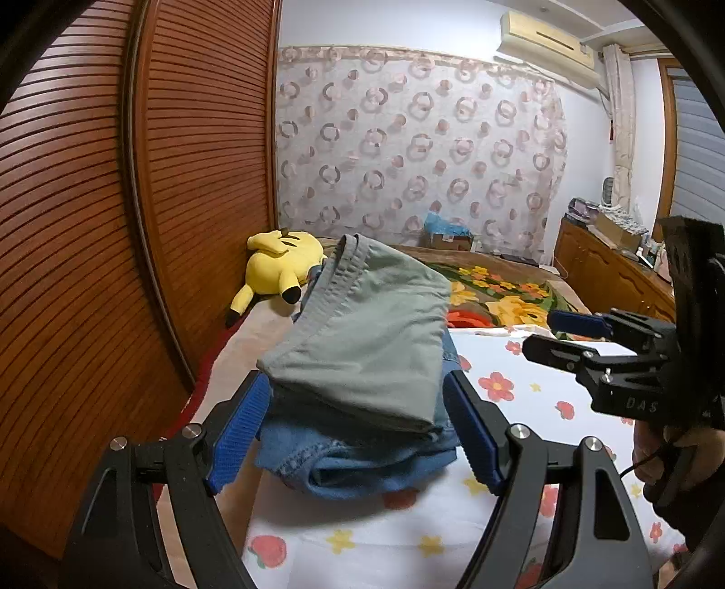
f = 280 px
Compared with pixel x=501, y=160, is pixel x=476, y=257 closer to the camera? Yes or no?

Yes

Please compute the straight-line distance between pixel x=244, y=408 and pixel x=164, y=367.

About 70.2 cm

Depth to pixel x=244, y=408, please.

About 8.8 cm

